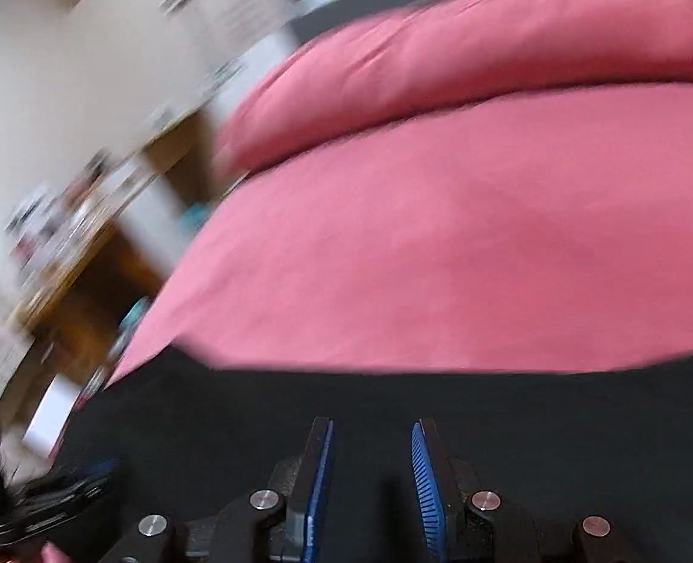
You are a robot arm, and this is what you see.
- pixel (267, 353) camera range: 12.1 inches
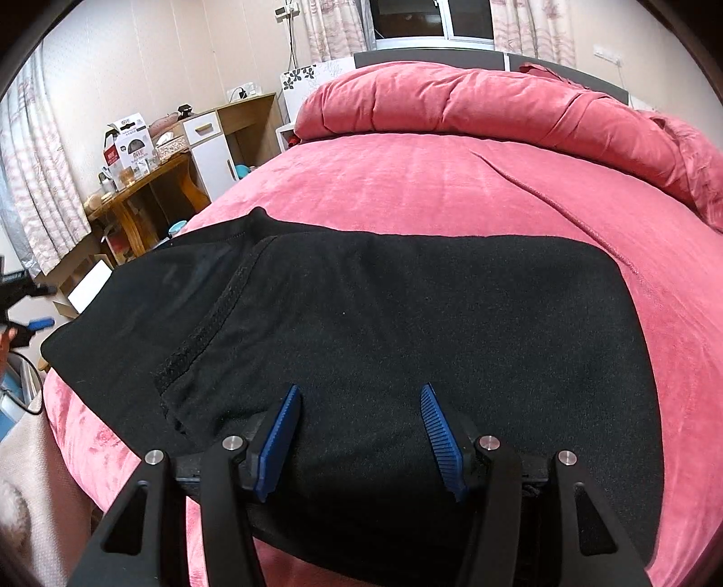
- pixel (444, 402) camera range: 3.8 inches
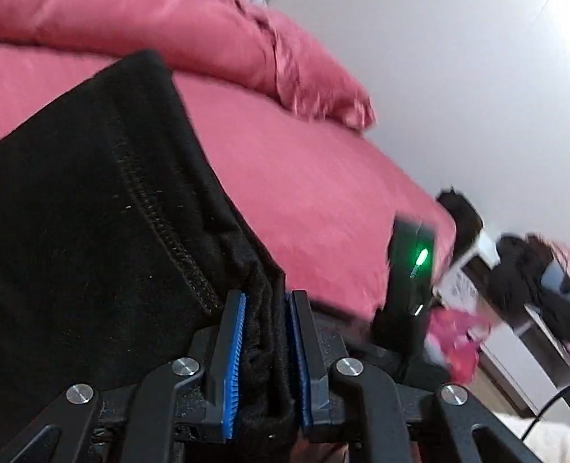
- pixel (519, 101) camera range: 56.8 inches
